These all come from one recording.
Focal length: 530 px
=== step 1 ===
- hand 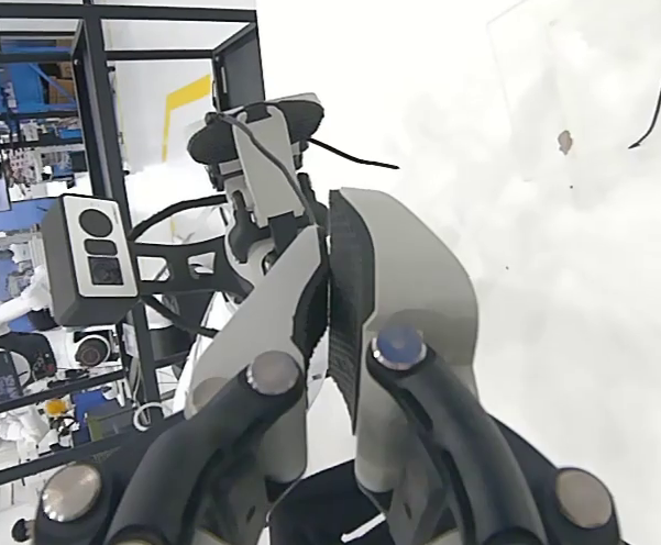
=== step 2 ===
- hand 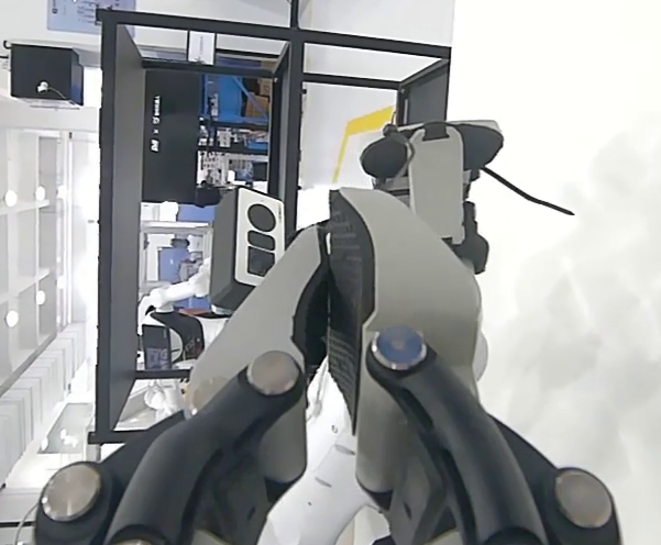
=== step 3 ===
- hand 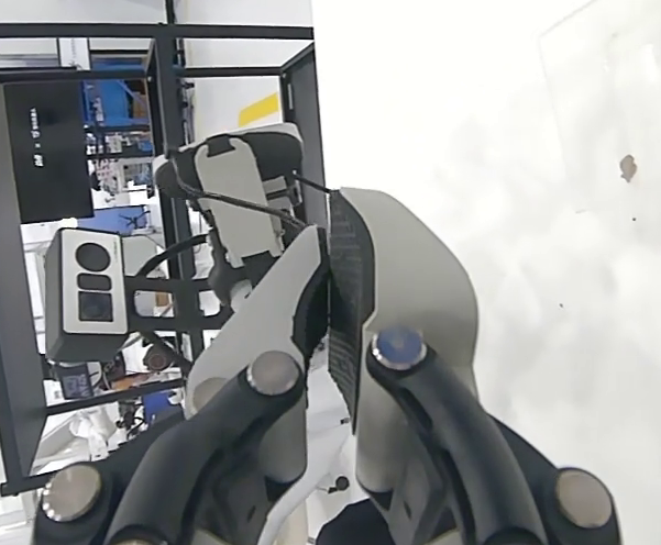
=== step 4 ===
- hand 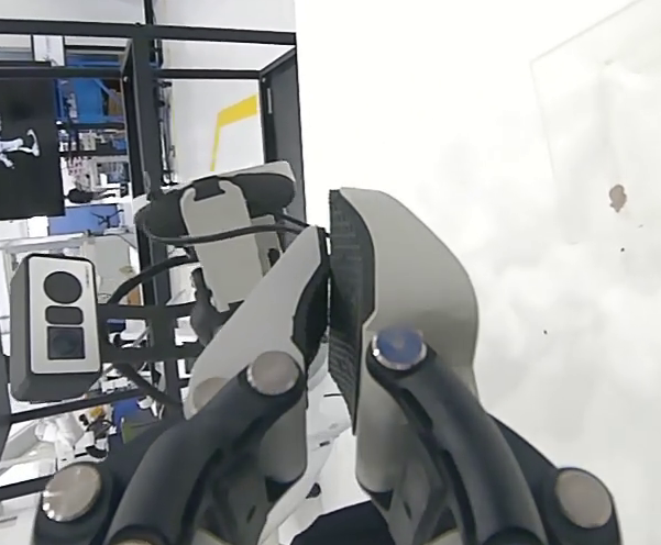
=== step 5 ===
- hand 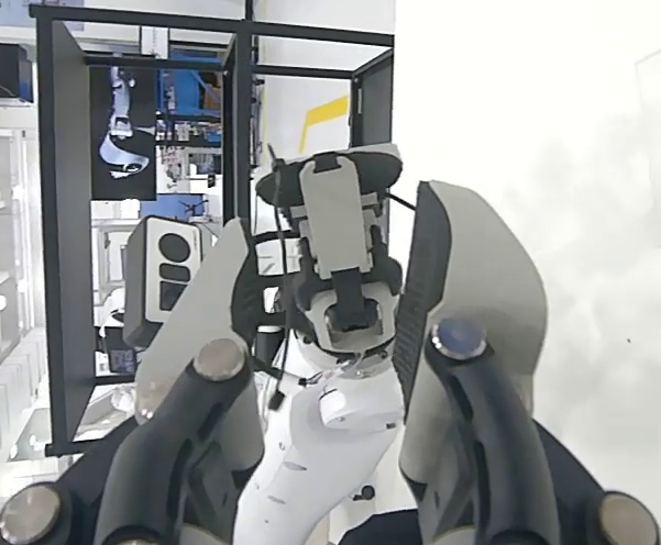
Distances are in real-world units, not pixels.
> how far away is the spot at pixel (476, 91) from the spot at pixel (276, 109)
approx 3533 mm
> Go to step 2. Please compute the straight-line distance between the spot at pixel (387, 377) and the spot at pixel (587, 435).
397 mm or so.
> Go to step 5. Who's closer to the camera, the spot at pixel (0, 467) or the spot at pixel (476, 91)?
Should be the spot at pixel (476, 91).
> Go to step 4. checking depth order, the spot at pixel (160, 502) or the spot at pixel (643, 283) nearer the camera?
The spot at pixel (160, 502) is the nearer one.
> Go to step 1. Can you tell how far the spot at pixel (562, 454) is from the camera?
That's 364 mm.
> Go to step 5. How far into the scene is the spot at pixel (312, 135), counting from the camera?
I'd say 3067 mm.
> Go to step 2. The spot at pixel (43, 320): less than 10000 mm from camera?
Yes.
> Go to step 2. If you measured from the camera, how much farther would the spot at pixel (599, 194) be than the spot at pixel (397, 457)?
300 mm farther.
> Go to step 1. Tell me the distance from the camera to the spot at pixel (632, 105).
Maybe 260 mm.
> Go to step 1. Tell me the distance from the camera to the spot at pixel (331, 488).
Roughly 1155 mm.
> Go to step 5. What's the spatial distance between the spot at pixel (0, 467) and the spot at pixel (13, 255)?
1877 mm or so.
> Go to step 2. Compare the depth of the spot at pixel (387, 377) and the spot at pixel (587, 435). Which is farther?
It's the spot at pixel (587, 435).
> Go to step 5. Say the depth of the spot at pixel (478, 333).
88 mm or so.
